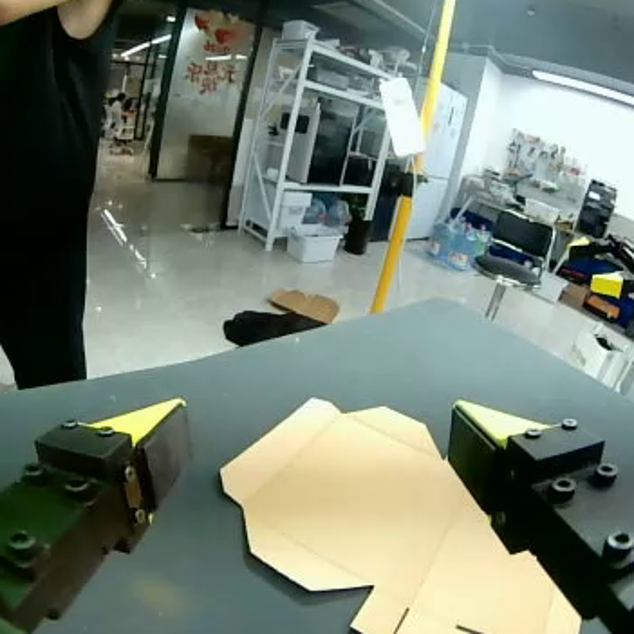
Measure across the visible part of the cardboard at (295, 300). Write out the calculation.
True span ≈ 42.6 cm
Edges: (273, 293), (337, 314)
Span in the image = sqrt((337 - 273)^2 + (314 - 293)^2) = 67 px
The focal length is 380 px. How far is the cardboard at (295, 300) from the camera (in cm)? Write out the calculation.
Depth = focal length * true span / span in the image = 380 * 42.6 / 67 = 241.6 cm
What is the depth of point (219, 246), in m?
3.076
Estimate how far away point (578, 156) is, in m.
3.788
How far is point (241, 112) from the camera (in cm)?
319.1
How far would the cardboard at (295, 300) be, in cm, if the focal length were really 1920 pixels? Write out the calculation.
Depth = focal length * true span / span in the image = 1920 * 42.6 / 67 = 1220.8 cm
